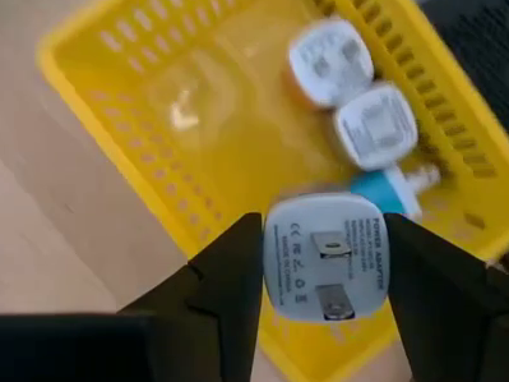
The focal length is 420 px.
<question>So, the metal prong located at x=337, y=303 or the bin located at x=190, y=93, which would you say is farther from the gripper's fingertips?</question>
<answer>The bin.</answer>
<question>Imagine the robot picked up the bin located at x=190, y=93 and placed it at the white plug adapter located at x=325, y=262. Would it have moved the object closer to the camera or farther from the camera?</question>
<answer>Closer.</answer>
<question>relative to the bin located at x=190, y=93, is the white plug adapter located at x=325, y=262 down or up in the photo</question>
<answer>Down.</answer>
